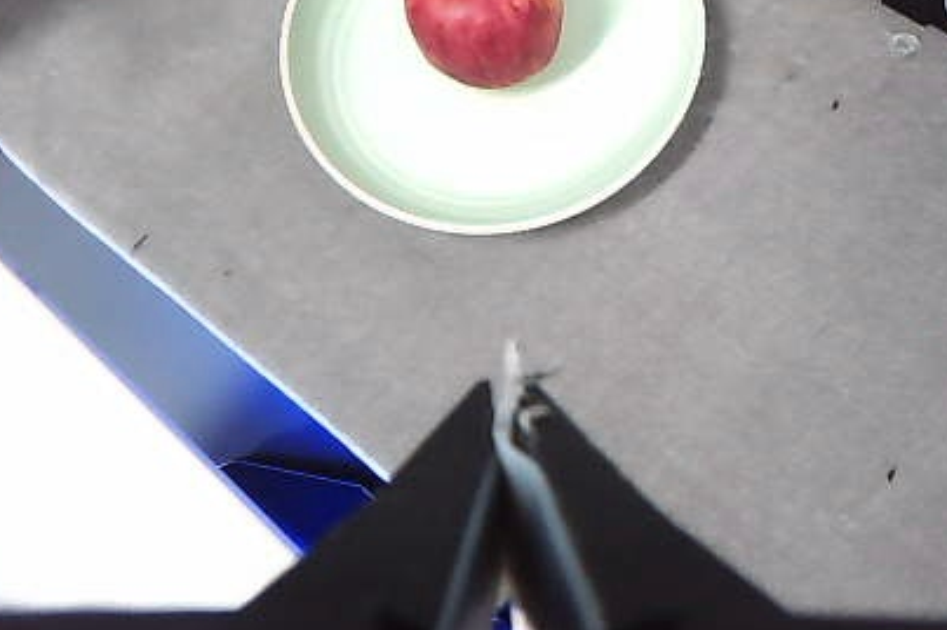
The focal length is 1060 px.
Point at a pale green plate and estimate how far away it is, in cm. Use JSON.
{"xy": [440, 153], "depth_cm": 49.5}
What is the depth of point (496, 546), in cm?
11.6
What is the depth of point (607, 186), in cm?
46.5
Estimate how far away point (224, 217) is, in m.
0.500
